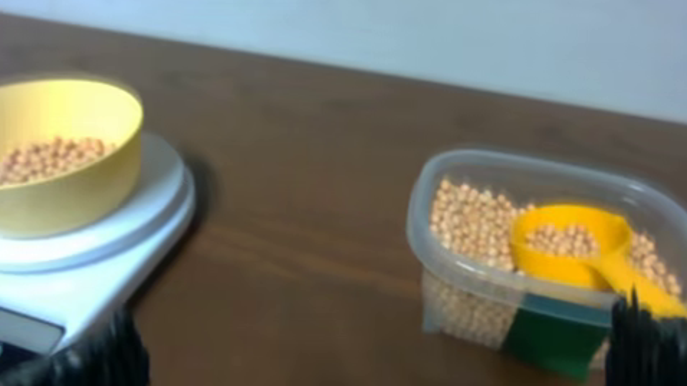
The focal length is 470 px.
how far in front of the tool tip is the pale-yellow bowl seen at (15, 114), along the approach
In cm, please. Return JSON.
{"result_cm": 21.5}

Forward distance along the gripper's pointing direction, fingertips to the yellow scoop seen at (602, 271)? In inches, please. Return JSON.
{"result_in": 4.9}

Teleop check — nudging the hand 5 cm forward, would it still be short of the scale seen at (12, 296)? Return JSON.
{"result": true}

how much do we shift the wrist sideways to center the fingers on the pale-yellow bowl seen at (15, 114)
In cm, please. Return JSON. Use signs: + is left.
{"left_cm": 22.6}

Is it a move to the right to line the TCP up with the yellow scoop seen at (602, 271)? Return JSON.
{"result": true}

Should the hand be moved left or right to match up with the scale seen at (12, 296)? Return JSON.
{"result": "left"}

